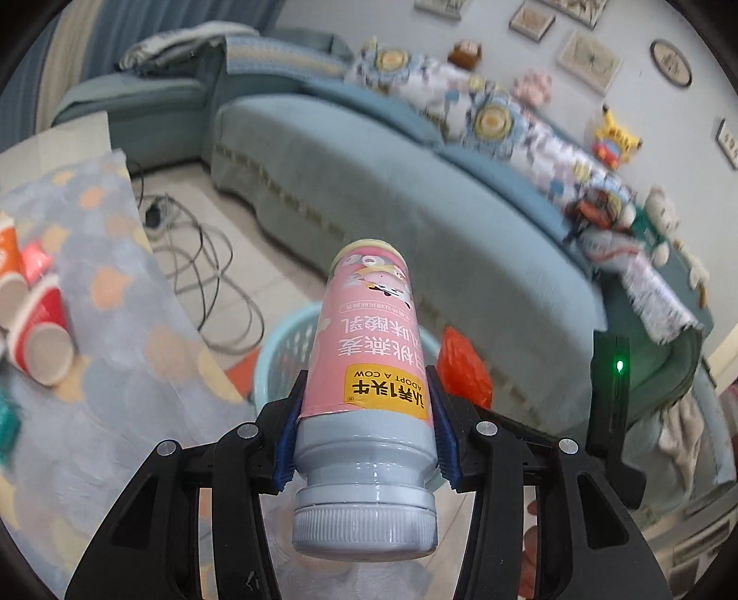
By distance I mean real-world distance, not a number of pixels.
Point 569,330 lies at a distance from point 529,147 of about 0.73 m.
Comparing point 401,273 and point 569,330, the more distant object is point 569,330.
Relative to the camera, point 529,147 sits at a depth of 0.82 m.
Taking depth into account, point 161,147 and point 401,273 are 1.30 m apart.
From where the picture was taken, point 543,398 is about 0.59 m away.
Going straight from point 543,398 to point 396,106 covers 1.10 m.
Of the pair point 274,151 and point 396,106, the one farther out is point 396,106.
